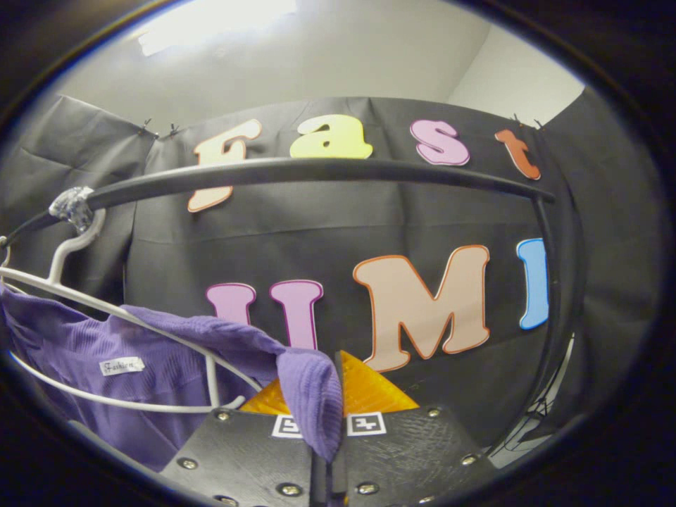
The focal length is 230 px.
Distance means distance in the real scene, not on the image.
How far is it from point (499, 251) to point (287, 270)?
543 millimetres

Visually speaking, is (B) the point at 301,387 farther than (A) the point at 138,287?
No

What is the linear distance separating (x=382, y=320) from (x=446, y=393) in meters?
0.304

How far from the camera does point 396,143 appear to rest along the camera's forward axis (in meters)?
0.597

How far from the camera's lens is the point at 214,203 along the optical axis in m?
0.540

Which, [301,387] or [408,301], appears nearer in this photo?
[301,387]

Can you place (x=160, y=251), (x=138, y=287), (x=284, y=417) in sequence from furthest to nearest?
(x=160, y=251) → (x=138, y=287) → (x=284, y=417)

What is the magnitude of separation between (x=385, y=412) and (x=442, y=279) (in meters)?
0.455

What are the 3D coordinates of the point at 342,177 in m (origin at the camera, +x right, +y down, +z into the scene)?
(0.003, -0.057, 0.140)

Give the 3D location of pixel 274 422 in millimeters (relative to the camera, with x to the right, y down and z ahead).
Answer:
(-23, 73, 60)

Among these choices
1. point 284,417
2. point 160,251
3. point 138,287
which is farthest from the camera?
point 160,251

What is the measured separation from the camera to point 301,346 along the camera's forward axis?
0.456 meters

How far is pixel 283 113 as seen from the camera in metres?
0.638

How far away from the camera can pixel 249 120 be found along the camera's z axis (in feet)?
2.089

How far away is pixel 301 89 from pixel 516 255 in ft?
3.390

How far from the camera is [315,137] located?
1.946 ft

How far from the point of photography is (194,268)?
19.92 inches

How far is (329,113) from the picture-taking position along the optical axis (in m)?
0.634

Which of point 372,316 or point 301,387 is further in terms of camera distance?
point 372,316

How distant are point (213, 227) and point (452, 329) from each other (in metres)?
0.660

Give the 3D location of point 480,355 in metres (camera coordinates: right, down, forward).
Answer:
(0.368, 0.289, 0.433)

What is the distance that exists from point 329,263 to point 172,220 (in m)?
0.487

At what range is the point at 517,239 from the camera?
494 mm
